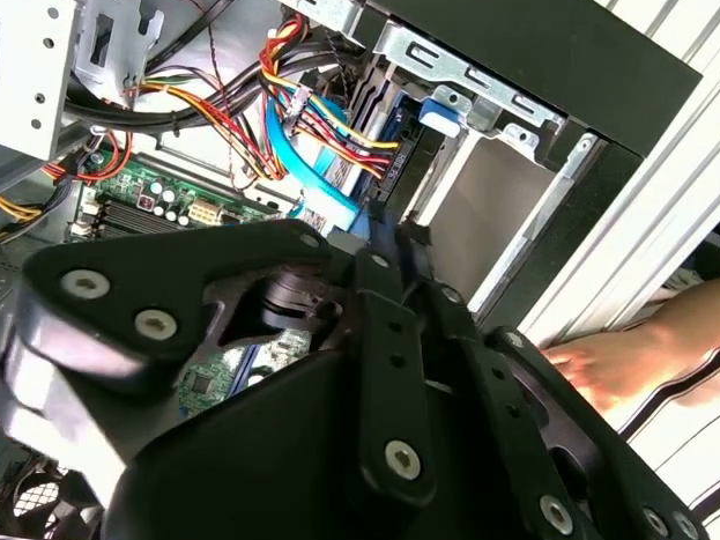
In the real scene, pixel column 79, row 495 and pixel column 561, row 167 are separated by 39.1 cm, point to point.
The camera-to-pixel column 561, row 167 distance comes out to 19.7 cm.
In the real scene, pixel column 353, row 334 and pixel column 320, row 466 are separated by 3.2 cm, point to point.
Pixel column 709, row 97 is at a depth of 36.3 cm.
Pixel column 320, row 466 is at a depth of 6.7 cm.
